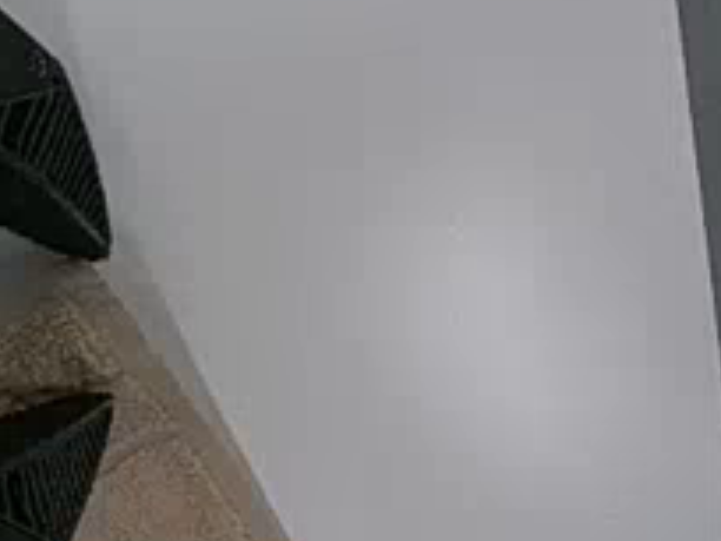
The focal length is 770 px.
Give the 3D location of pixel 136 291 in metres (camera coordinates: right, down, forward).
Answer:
(-0.060, 0.006, 0.208)

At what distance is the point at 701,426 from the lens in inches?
15.31

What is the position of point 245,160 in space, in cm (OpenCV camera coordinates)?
(-3.2, -3.1, 21.9)

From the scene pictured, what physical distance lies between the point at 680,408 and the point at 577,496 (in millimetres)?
78

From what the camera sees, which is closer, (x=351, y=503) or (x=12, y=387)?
(x=12, y=387)

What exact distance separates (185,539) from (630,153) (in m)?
0.23

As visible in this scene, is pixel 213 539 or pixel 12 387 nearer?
pixel 12 387

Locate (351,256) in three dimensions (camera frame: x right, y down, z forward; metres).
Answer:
(-0.003, -0.004, 0.246)

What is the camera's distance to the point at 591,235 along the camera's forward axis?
1.021ft

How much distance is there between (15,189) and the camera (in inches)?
6.34

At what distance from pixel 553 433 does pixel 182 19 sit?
0.720 feet

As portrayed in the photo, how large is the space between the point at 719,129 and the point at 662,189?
1.59m

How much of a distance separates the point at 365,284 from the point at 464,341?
5.2 cm

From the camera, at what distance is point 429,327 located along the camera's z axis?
0.886 ft

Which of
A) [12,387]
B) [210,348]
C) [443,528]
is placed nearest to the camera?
[12,387]

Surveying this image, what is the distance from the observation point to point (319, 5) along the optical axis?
0.22 m

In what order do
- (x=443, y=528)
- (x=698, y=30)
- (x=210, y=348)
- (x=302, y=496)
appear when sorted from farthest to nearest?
(x=698, y=30), (x=443, y=528), (x=302, y=496), (x=210, y=348)

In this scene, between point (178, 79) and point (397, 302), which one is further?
point (397, 302)

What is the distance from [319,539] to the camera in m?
0.26

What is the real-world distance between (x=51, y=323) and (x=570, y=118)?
199 millimetres

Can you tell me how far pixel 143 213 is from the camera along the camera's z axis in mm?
205

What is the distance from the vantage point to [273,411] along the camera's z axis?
0.786 ft

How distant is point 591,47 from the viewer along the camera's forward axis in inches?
11.48
